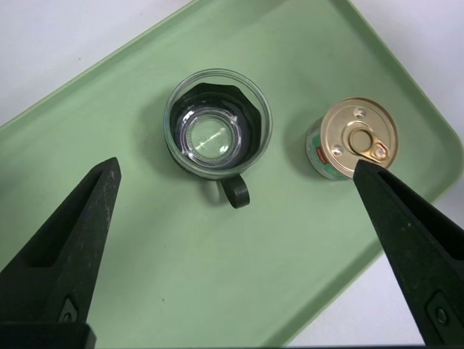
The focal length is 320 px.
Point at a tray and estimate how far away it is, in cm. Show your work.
Position in the image: (220, 274)
Endpoints: (104, 59), (306, 323)
Apparent size = sqrt((306 - 104)^2 + (323 - 59)^2) = 332 px
True size: about 27.3 cm
Distance = focal length * true size / apparent size = 320 * 27.3 / 332 = 26.3 cm
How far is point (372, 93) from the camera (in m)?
0.29
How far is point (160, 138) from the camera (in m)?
0.26
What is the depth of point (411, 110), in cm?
29.7
